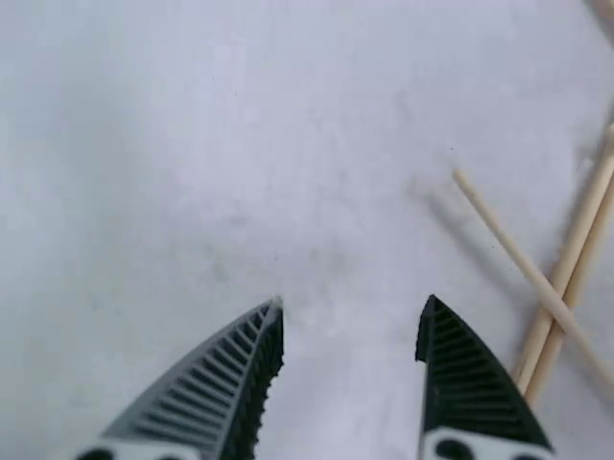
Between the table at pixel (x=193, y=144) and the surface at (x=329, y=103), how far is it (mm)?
Around 53 millimeters
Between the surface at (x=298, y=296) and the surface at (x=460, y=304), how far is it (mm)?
Around 57 millimeters
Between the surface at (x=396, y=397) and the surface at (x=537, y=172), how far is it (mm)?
Around 93 millimeters
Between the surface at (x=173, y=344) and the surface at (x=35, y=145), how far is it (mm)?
Around 93 millimeters
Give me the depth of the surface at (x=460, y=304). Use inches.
Around 6.1 inches
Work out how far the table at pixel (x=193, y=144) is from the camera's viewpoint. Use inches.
Around 6.5 inches
